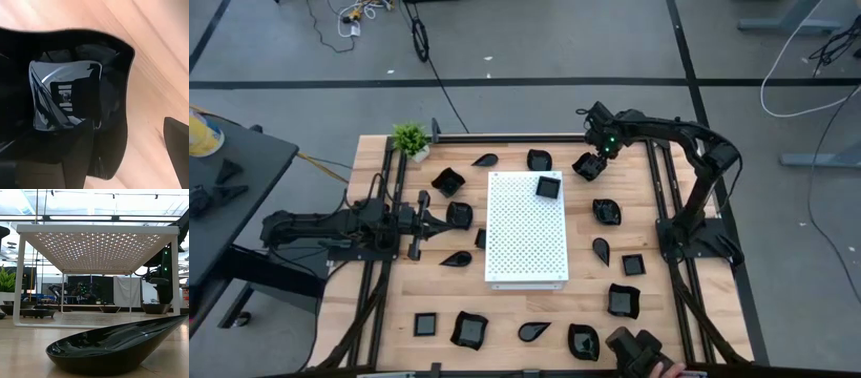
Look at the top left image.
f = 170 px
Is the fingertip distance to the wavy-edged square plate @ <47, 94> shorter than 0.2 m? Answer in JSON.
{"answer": true}
